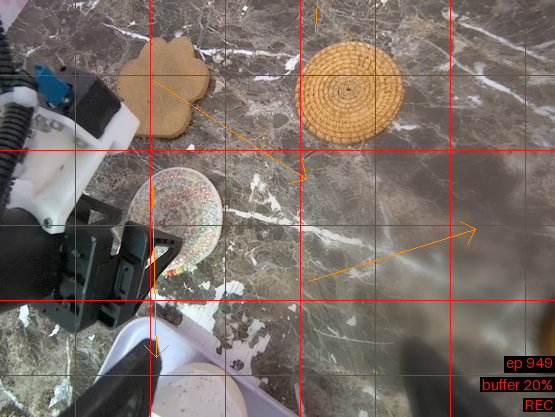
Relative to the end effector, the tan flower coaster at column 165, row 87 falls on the left.
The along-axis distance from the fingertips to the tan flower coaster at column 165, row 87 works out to 27 centimeters.
